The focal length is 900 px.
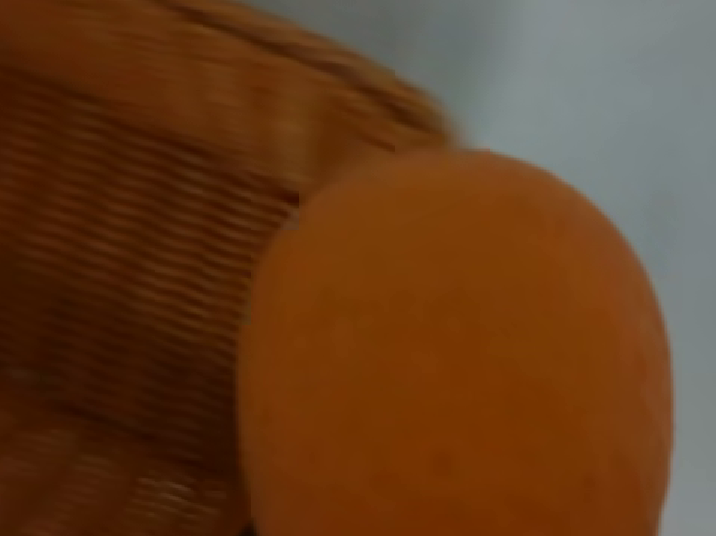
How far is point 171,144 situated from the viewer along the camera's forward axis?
34.9 centimetres

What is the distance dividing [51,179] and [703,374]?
0.262 metres

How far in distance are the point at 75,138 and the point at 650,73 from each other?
22.2 centimetres

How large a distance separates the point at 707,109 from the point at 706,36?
0.028 meters

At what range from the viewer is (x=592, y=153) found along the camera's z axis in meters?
0.343

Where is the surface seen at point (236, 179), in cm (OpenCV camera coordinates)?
(-4.6, -3.4, 34.5)

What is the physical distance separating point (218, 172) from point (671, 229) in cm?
17.4

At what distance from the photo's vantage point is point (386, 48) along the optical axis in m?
0.351

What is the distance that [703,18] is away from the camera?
338mm

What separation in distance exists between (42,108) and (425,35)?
15.1 cm

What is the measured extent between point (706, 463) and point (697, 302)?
6.1cm

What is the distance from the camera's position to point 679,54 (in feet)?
1.112

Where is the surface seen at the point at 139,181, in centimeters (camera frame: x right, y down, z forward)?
(-8.4, -3.3, 35.1)

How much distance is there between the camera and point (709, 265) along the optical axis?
0.339 meters

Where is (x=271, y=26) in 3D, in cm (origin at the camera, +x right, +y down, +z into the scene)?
(-2.4, -6.7, 25.1)

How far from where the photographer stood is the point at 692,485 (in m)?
0.341

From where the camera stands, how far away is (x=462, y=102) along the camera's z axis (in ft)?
1.142

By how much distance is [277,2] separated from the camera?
35.5 cm
